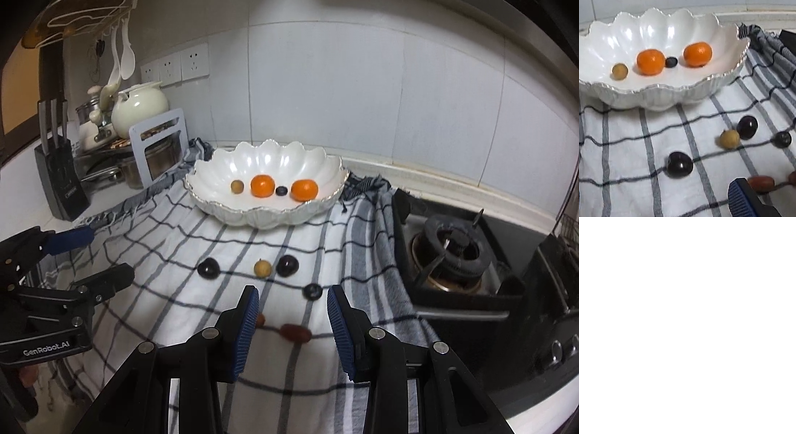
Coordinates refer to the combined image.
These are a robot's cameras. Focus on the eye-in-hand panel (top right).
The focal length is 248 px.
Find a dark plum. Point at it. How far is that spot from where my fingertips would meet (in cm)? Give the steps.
Where the fingertips would meet: at (652, 180), depth ≈ 13.1 cm
Dark plum: at (679, 164), depth ≈ 24.3 cm
Forward = object depth - fingertip depth = 24.3 - 13.1 = 11.2 cm
Right of the fingertips ≈ 2.7 cm
Down from the fingertips ≈ 1.3 cm
Distance = sqrt(forward^2 + right^2 + down^2) = sqrt(11.2^2 + 2.7^2 + 1.3^2) = 11.6 cm
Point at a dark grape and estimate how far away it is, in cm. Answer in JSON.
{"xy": [782, 139], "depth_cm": 26.3}
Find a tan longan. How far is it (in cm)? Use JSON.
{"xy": [729, 139], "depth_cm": 26.6}
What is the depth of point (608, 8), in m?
0.47
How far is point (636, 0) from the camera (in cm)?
47.0
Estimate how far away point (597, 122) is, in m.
0.33
